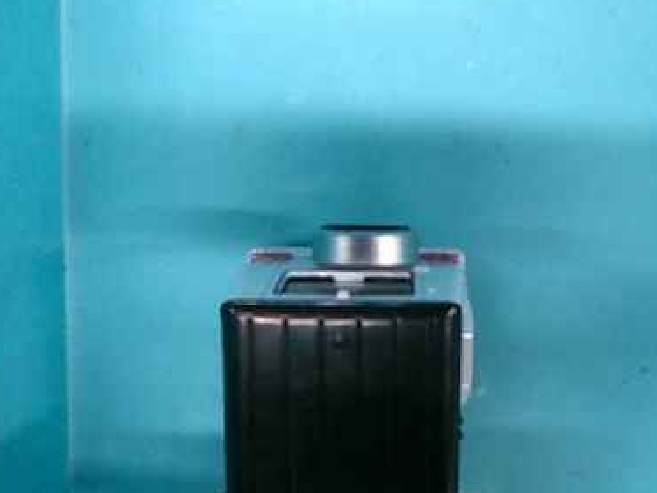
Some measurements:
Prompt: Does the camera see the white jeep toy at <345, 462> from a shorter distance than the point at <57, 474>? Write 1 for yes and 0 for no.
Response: 1

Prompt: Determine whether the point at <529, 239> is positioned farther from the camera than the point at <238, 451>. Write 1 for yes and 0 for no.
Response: 1

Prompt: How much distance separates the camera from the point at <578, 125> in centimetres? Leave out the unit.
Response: 16.4

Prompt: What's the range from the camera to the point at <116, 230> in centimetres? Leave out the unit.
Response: 17.8

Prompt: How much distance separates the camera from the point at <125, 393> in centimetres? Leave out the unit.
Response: 19.0

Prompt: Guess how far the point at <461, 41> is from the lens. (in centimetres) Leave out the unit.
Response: 16.1

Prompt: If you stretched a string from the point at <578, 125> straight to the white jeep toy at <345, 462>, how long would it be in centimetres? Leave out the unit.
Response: 10.0

